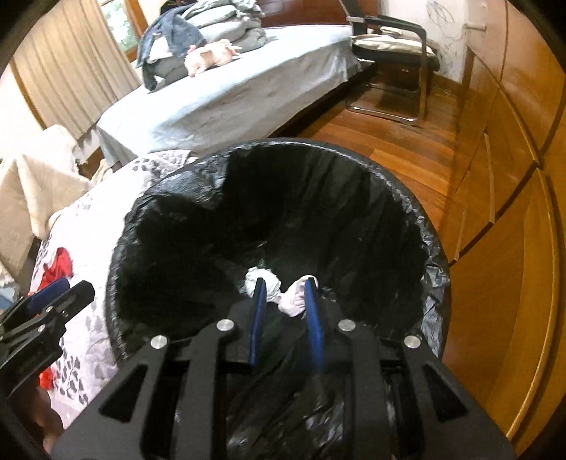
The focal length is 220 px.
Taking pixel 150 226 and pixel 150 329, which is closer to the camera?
pixel 150 329

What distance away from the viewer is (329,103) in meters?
1.181

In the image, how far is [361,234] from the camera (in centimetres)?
23.7

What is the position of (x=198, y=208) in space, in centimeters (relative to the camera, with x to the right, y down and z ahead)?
(-10.8, -3.0, 25.9)

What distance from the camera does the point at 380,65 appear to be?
1256 millimetres

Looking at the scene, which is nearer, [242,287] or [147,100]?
[242,287]

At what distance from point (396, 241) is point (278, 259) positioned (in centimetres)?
18.5

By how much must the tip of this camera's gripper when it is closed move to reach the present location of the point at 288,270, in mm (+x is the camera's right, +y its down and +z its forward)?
(5, 21, 196)

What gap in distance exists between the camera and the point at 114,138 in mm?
757

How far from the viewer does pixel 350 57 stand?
1.041 meters

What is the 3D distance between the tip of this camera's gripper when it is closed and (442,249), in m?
0.133

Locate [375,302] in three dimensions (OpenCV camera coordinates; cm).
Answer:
(9.8, 7.6, 21.2)

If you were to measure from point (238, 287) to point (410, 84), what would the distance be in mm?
1804

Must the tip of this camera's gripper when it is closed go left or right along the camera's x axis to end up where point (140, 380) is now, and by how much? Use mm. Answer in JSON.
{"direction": "left", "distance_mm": 50}

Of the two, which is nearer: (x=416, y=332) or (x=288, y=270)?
(x=416, y=332)

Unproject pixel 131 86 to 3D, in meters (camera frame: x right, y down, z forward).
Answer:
(-1.748, -1.667, 1.577)

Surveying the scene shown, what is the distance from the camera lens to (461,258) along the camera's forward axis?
347mm

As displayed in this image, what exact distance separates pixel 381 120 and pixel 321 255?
1.175 metres

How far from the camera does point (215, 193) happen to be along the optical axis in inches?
10.28

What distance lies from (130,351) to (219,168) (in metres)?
0.235

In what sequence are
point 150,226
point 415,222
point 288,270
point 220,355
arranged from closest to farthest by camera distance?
point 220,355, point 415,222, point 150,226, point 288,270

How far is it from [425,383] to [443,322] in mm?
94

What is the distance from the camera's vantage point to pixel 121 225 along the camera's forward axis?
0.270 metres

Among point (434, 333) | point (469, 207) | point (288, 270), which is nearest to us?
point (434, 333)

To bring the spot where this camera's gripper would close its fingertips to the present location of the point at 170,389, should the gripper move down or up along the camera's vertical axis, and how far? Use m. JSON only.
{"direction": "down", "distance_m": 0.018}

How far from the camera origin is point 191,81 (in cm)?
78.0

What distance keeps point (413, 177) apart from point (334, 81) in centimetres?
74.4
